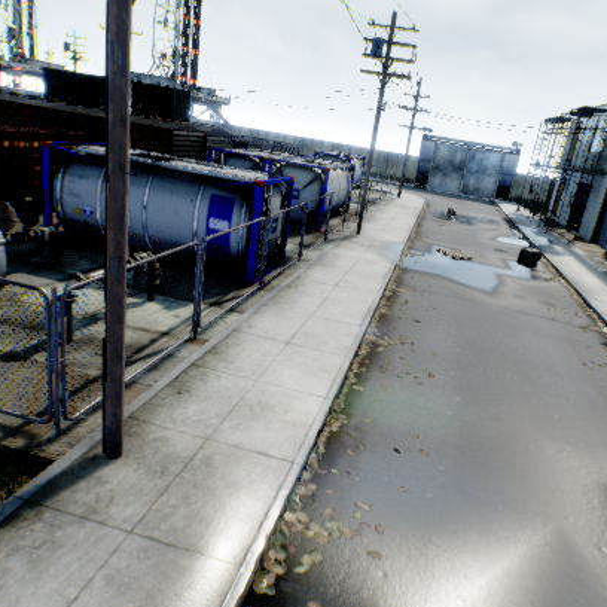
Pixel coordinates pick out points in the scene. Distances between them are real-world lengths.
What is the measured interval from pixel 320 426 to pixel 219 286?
678 cm

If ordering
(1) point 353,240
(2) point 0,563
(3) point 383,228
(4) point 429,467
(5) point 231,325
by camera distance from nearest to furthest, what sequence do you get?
1. (2) point 0,563
2. (4) point 429,467
3. (5) point 231,325
4. (1) point 353,240
5. (3) point 383,228

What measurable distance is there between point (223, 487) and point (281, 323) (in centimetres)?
567

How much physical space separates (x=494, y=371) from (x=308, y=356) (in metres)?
4.59

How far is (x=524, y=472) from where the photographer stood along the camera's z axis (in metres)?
7.69

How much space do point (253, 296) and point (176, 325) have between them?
9.24 ft

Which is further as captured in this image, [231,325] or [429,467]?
[231,325]

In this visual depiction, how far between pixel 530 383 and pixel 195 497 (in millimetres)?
8059

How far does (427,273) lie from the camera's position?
19001 mm

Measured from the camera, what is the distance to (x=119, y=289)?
19.5 feet

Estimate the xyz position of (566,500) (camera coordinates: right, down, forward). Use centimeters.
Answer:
(409, 305, 715)

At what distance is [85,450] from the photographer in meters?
6.91

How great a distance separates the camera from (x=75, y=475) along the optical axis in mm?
6453

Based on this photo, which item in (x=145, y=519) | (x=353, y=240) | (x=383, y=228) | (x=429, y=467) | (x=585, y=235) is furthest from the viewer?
(x=585, y=235)

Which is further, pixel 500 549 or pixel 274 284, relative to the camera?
pixel 274 284

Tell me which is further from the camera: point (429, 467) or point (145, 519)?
point (429, 467)

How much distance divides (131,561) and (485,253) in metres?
22.9

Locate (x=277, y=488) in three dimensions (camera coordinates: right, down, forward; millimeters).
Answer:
(-320, 2468, 6553)

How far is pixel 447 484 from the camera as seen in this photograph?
7.25 m

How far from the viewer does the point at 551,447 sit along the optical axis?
8440mm

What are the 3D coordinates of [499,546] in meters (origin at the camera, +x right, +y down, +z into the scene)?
(2.60, 3.21, 6.20)

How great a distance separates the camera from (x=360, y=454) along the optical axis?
7713mm

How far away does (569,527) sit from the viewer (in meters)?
6.63
